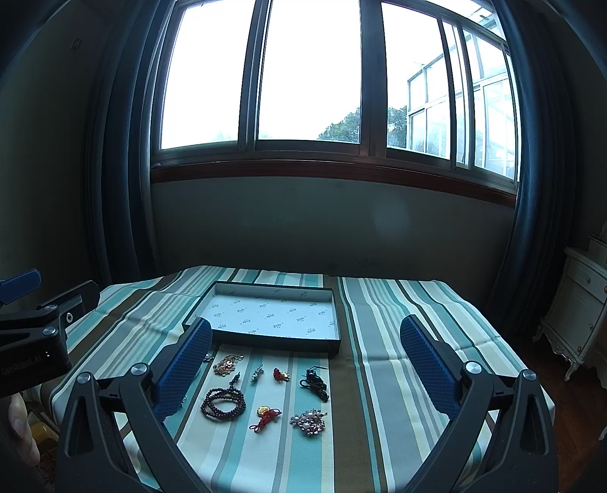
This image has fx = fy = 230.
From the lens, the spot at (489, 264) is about 40.6 in away.
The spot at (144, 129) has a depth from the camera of 29.8 in.
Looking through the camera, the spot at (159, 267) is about 40.3 in away.
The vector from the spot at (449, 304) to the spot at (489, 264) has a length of 30.2 in.
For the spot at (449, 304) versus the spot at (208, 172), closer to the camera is the spot at (449, 304).
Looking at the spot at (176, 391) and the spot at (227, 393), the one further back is the spot at (227, 393).
